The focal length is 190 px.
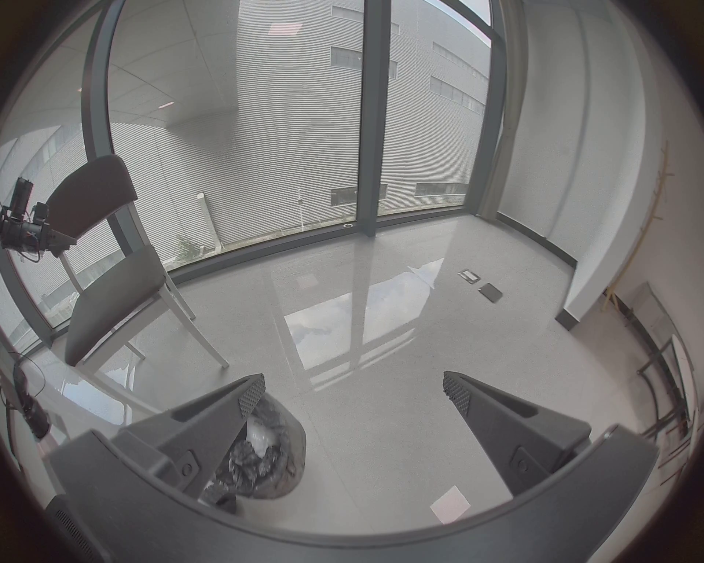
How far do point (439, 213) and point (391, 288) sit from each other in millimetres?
1232

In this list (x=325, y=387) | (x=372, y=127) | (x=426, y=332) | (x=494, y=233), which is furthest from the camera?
(x=494, y=233)

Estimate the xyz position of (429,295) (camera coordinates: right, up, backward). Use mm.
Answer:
(397, -72, -938)

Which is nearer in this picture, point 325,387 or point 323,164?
point 325,387

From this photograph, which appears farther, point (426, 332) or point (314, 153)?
point (314, 153)

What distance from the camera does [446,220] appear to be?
174.8 cm

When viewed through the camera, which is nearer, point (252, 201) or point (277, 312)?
point (277, 312)

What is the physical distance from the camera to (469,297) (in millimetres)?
934

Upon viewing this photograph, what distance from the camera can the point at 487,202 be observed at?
1.735m

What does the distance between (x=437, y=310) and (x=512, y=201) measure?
1945 mm

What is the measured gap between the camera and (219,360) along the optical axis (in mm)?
575

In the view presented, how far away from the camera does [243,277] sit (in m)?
1.001

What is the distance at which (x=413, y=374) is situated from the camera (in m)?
0.633

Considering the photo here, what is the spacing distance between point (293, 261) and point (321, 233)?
290mm

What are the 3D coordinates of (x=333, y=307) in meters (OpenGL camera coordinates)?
(-0.085, -0.118, -0.868)

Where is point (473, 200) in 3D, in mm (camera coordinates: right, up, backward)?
(1409, 947, -1879)

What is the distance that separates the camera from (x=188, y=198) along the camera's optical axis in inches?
30.60

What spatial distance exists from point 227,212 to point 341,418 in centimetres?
117.2

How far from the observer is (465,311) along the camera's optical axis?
86.4 centimetres

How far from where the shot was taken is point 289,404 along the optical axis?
543mm

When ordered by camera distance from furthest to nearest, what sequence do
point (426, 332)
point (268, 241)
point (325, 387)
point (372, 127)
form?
1. point (268, 241)
2. point (372, 127)
3. point (426, 332)
4. point (325, 387)

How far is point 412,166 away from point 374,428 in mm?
1682

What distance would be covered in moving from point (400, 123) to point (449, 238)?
964 mm
